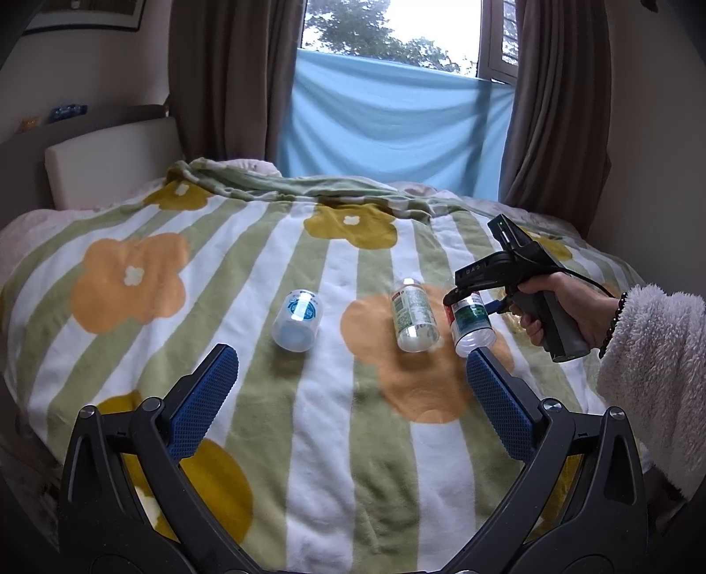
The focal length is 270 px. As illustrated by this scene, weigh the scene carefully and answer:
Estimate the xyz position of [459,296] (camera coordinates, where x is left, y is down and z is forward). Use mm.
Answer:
(-149, 34, 363)

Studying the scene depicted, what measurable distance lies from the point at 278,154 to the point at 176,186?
537mm

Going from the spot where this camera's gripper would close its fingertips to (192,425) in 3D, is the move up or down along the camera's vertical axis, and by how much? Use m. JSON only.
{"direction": "down", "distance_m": 0.018}

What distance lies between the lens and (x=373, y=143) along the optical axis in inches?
44.48

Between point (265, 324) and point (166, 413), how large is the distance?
33.3 centimetres

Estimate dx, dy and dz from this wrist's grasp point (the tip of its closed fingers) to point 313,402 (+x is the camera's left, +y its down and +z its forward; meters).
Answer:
(0.046, 0.114, 0.155)

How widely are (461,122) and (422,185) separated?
17.57 inches

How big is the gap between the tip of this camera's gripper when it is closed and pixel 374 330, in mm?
287

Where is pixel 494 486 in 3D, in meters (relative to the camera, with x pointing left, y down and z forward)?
(-0.156, 0.236, 0.199)

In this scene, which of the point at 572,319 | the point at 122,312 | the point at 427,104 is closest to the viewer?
the point at 572,319

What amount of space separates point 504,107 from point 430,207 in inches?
32.05

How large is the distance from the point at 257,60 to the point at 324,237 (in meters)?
0.788

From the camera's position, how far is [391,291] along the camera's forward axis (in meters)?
0.496

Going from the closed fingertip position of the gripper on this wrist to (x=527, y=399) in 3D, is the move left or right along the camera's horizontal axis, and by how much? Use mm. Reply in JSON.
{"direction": "right", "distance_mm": 59}

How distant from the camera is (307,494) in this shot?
19.5cm

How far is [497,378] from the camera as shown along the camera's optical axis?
87 mm

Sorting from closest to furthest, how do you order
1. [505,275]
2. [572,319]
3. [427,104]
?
[572,319]
[505,275]
[427,104]

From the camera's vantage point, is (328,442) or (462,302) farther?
(462,302)

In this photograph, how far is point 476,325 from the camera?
0.325 m

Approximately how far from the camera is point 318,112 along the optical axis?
3.469 ft

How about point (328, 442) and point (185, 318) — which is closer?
point (328, 442)

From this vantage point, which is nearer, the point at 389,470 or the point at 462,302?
the point at 389,470

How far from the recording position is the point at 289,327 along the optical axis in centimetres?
33.5

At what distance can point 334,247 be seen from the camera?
1.956ft

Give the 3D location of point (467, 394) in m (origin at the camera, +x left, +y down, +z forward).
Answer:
(-0.150, 0.161, 0.312)

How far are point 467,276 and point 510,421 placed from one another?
27.1 centimetres

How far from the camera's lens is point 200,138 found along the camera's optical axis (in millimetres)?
931
